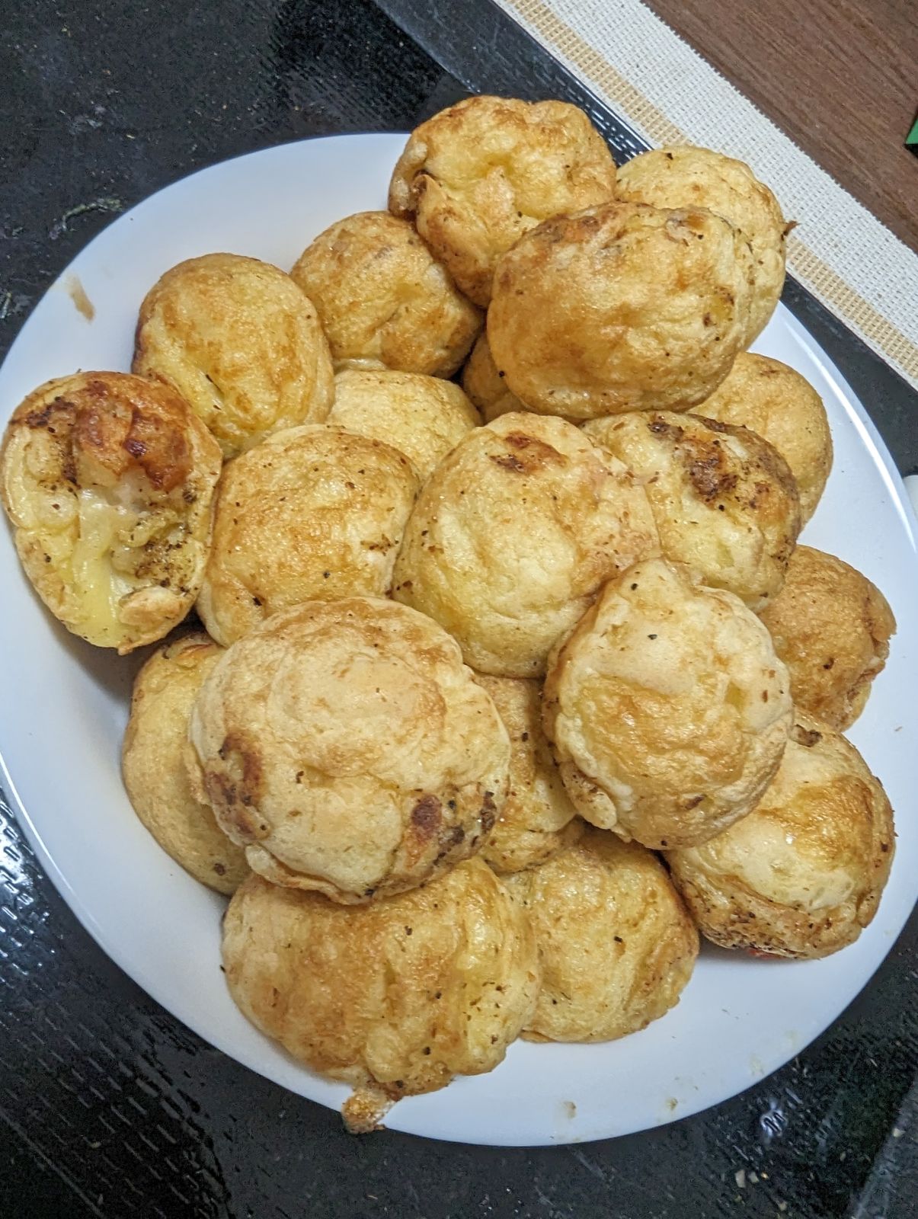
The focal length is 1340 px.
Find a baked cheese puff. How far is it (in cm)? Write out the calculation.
Location: (350, 749)
Opposite edges: (206, 680), (494, 820)
Span in the image = √((494 − 206)² + (820 − 680)²) = 320 px
Real span ≈ 6.5 cm
Distance from the camera = focal length × real span / span in the image = 1340 × 6.5 / 320 = 27.2 cm
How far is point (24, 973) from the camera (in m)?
0.30
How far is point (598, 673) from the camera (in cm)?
28.4
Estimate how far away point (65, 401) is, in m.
0.29
